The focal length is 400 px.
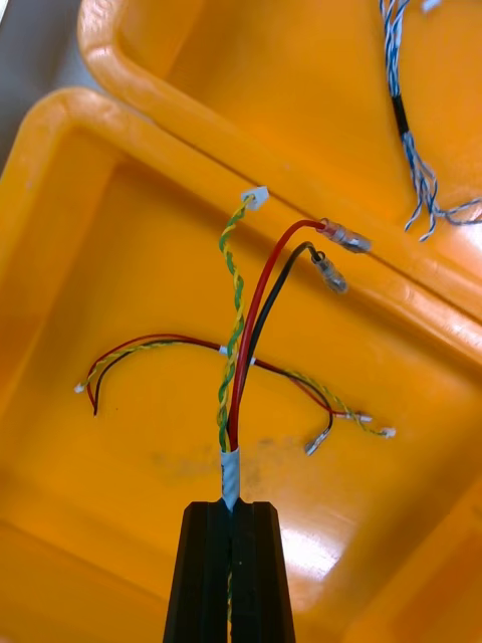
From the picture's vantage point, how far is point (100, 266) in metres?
0.237

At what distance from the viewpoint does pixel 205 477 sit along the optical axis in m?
0.271

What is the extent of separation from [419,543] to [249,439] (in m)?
0.147

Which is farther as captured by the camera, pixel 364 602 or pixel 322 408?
pixel 364 602

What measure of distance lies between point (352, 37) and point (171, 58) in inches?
3.74

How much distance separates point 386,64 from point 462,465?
0.249m

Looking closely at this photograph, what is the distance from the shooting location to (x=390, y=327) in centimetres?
24.0

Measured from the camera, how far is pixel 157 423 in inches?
10.29

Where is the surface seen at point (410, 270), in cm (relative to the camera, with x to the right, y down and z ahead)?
(7.7, -2.2, 17.0)

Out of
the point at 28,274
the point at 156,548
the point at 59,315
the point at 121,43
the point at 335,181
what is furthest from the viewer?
the point at 156,548

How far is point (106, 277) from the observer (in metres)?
0.238

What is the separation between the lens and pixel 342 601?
0.295m

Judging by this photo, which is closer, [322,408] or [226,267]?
[226,267]

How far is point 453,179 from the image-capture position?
0.716 ft

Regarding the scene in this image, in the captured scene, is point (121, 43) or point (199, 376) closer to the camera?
point (121, 43)

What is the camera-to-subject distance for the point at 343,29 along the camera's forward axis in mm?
203

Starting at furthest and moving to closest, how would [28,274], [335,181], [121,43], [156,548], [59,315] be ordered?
[156,548]
[59,315]
[335,181]
[28,274]
[121,43]

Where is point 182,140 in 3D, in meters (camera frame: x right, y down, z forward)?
(-0.020, -0.073, 0.160)

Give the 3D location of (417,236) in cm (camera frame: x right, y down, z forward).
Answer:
(10.5, -4.8, 22.4)

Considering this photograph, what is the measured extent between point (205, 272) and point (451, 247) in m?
0.143

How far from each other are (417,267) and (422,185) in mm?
74

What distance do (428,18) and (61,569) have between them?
0.407m

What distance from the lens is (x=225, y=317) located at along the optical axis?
242 millimetres
